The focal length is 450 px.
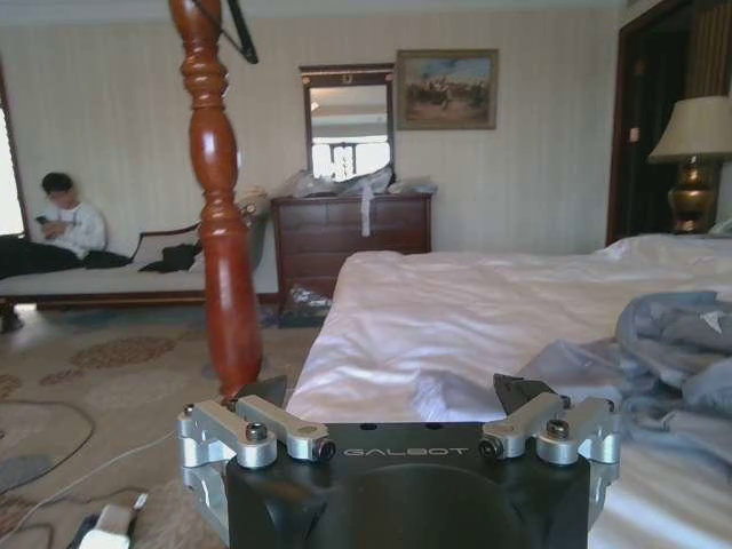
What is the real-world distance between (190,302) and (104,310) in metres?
0.90

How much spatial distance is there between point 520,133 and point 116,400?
3411 millimetres

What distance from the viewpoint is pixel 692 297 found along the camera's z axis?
0.58 m

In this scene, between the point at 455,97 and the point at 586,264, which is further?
the point at 455,97

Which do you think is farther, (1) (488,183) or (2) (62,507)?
(1) (488,183)

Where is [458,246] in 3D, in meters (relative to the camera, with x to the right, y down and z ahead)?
(0.775, -0.292, 3.870)

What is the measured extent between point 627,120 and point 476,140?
1.19 m

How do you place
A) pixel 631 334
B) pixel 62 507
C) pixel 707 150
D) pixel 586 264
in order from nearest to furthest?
1. pixel 631 334
2. pixel 62 507
3. pixel 586 264
4. pixel 707 150

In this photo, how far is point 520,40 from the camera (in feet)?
11.70

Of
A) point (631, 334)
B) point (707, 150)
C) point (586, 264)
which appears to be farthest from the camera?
point (707, 150)

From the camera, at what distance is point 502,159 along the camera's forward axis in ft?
12.25

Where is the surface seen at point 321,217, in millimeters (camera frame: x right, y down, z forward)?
(-335, -460, 3317)

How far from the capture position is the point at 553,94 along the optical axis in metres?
3.64

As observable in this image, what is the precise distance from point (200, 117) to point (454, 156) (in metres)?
3.24

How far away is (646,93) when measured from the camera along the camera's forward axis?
347.3 centimetres

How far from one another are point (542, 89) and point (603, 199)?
3.440ft

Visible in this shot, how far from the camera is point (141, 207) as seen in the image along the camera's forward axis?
3776 millimetres

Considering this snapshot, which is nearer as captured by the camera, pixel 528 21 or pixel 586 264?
pixel 586 264

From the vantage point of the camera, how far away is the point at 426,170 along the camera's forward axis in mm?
3745

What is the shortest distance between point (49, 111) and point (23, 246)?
4.065ft

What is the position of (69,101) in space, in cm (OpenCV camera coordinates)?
(-242.1, -145.6, 362.7)

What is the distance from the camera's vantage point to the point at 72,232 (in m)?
3.56

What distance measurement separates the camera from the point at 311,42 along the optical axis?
3.56 m
